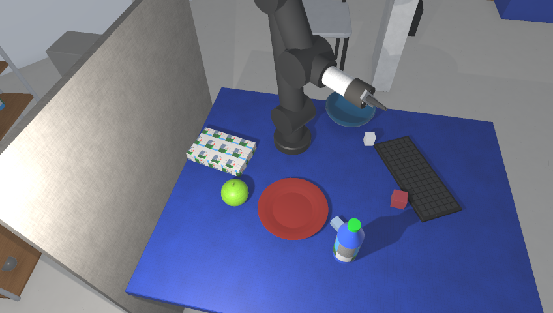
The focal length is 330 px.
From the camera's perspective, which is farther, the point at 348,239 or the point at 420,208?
the point at 420,208

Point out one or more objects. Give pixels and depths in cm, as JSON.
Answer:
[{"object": "bottle", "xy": [348, 241], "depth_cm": 79.2}, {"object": "block", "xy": [336, 223], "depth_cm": 93.6}, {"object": "bowl", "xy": [347, 111], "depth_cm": 123.6}, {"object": "box", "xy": [222, 151], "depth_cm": 108.6}]

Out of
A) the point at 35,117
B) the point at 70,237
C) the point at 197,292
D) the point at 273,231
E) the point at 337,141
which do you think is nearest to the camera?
the point at 35,117

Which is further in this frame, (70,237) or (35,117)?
(70,237)

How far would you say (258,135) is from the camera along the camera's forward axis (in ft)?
3.86

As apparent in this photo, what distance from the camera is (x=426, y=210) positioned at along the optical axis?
3.167 ft

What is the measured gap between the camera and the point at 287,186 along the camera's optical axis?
3.370 ft

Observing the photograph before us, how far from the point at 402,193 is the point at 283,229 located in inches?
14.33

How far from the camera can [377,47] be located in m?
2.35

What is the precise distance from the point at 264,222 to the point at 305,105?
14.52 inches

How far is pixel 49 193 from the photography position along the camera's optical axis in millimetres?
643

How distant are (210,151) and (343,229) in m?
0.51

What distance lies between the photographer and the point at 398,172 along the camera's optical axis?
3.433 ft

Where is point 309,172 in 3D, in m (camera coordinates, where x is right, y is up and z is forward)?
(0.106, -0.051, 1.072)

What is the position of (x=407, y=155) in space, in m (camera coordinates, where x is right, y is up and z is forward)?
(0.429, 0.003, 1.088)

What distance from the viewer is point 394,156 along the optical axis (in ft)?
3.57

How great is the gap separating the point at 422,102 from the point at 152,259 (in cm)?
204.9

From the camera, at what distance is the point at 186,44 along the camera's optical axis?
3.673 feet
